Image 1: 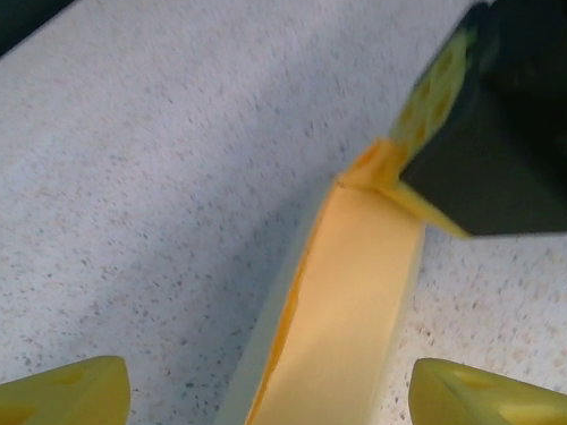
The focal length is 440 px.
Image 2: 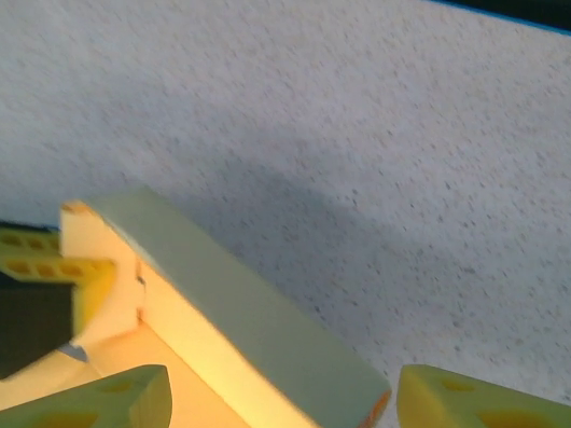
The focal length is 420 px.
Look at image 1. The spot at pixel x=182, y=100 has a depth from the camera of 38.9 cm.
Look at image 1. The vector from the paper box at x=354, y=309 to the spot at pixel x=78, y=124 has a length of 34.3 cm.
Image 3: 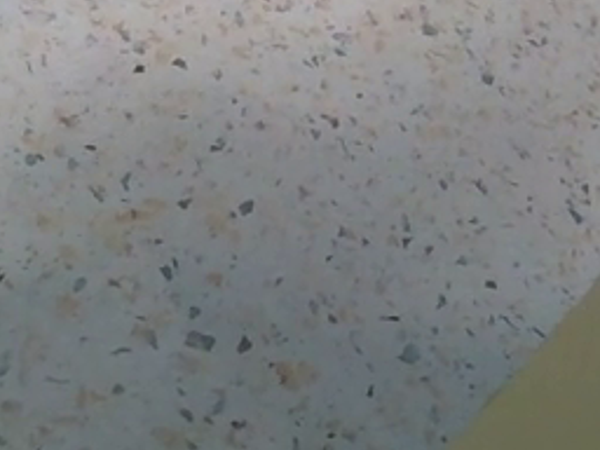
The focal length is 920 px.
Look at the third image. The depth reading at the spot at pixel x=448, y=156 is 19.4 cm.
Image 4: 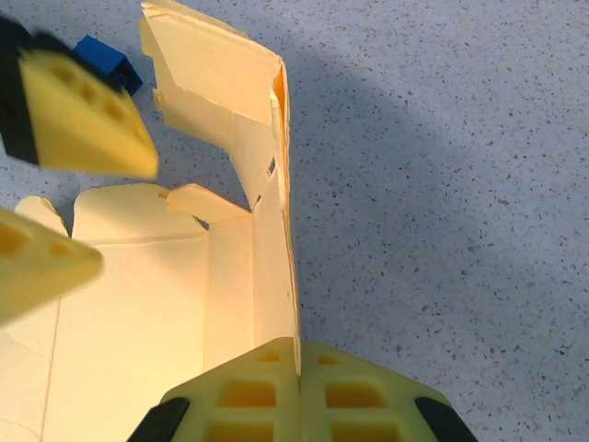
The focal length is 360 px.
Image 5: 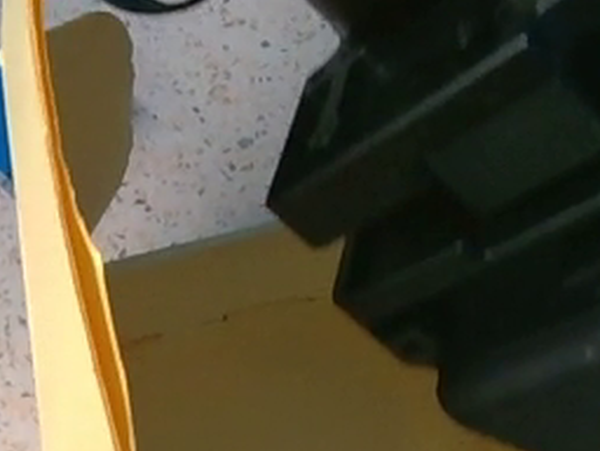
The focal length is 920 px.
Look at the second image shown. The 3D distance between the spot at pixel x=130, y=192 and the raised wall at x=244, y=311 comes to 8.5 cm.
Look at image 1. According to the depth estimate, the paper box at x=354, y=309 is 16.1 cm from the camera.
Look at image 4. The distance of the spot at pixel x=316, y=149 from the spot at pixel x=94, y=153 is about 15.3 cm.
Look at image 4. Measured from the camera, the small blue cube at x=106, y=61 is 26.2 cm away.
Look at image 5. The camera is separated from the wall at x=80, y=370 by 9.5 cm.
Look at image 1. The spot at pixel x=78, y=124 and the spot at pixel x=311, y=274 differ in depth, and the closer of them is the spot at pixel x=311, y=274.
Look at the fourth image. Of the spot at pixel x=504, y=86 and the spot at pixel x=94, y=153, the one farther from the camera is the spot at pixel x=504, y=86.
